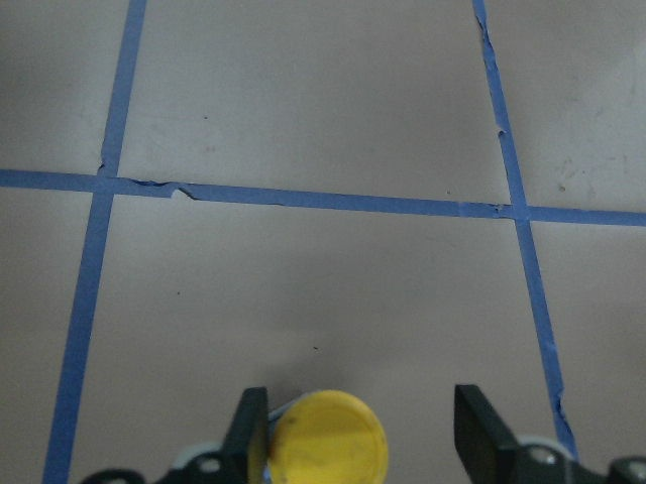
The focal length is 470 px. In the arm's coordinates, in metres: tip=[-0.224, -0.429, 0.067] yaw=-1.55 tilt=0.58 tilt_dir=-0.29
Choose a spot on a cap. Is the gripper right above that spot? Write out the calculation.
Cap: pixel (327, 442)
Spot straight below the gripper: (359, 410)
Gap right in the picture: about -0.010 m
Gap up in the picture: about -0.010 m
Picture right, in the arm's axes = (cos(yaw), sin(yaw)) = (cos(-1.55), sin(-1.55)) = (0.021, -1.000)
Picture up, in the arm's axes = (-sin(yaw), cos(yaw)) = (1.000, 0.021)
Move = gap right * picture right + gap up * picture up = -0.010 * (0.021, -1.000) + (-0.010) * (1.000, 0.021) = (-0.010, 0.010) m
New position = tip + move = (-0.224, -0.429) + (-0.010, 0.010) = (-0.234, -0.419) m
Distance to move = sqrt((-0.010)^2 + 0.010^2) = 0.014 m
Lined up (within 0.02 m)? 0.014 < 0.02, so yes
